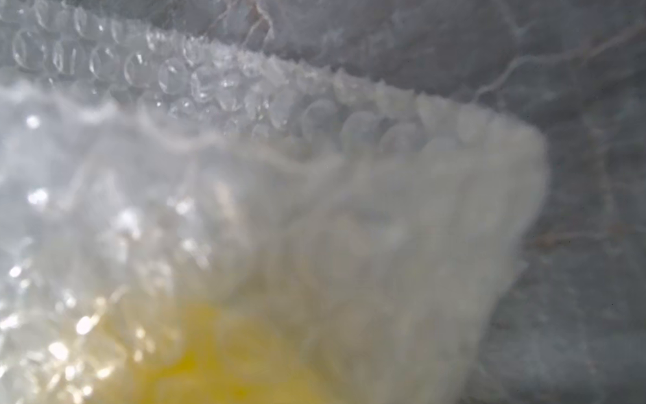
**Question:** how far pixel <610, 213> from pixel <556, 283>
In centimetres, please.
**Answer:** roughly 1.4 centimetres

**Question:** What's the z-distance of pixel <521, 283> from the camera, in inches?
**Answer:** Its depth is about 3.9 inches.

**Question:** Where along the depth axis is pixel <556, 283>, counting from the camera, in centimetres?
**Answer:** Maybe 9.6 centimetres.

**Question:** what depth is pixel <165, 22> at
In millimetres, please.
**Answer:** Around 142 millimetres.

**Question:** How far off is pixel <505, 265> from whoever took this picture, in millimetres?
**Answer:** 99 millimetres or so.

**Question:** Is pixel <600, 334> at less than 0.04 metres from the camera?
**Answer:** no

